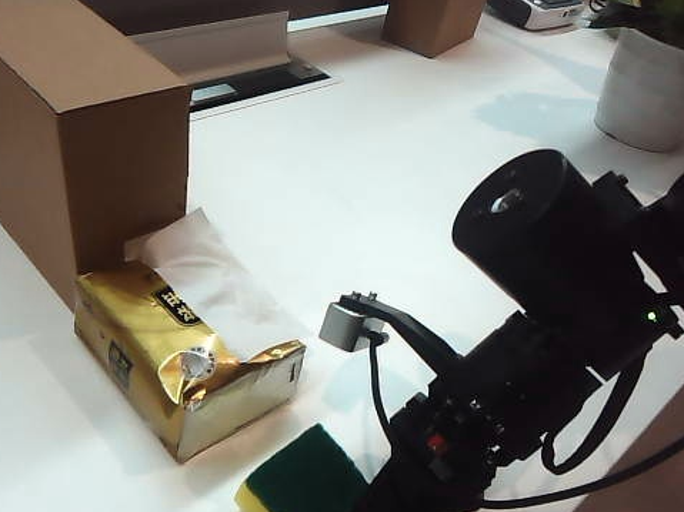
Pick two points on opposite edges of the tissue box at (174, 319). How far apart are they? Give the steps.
Actual size ≈ 13.6 cm
Edges: (129, 262), (252, 418)
Size in pixels = √((252 - 129)² + (418 - 262)²) = 199 px
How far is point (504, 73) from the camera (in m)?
1.000
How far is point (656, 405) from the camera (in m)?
0.511
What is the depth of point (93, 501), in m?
0.382
